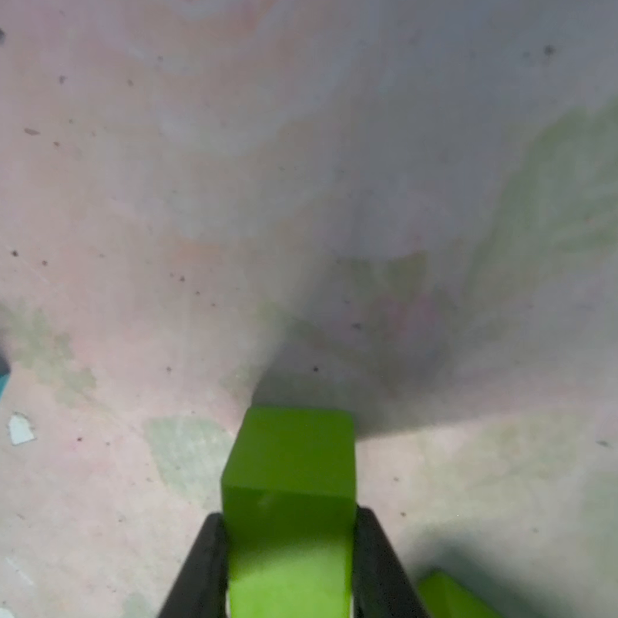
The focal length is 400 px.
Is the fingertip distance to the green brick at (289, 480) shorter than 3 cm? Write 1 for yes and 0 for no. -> 1
